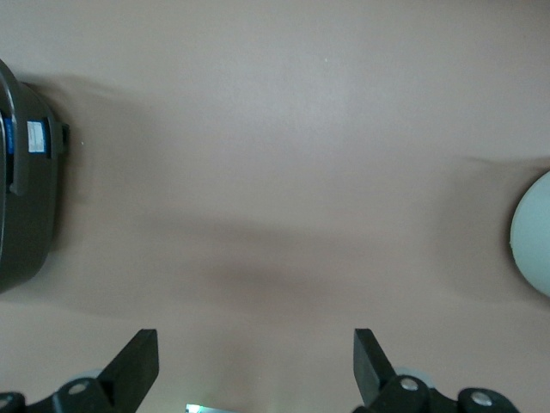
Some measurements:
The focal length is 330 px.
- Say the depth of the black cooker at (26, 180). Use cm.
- About 47.2 cm from the camera.
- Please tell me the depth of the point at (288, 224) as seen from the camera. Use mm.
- I'd say 587 mm.
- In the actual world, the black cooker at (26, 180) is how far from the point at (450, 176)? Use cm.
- They're about 66.0 cm apart.
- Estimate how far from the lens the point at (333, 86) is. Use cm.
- About 54.5 cm.
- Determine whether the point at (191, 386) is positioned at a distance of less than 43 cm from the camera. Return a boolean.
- false
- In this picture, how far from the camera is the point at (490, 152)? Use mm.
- Depth: 555 mm.
